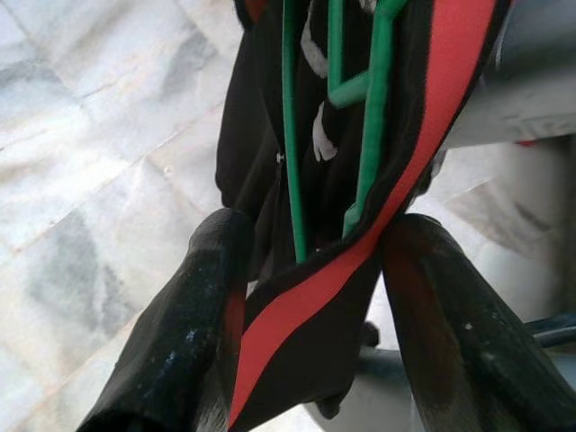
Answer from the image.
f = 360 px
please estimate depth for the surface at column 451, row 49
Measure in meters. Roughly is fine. Approx. 0.07 meters
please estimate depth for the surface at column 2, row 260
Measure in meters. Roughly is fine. Approx. 0.69 meters
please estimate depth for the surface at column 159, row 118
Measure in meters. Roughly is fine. Approx. 0.80 meters
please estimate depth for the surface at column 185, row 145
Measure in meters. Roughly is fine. Approx. 0.79 meters
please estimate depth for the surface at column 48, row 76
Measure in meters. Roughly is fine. Approx. 0.80 meters
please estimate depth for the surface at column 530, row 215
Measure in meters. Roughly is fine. Approx. 0.88 meters
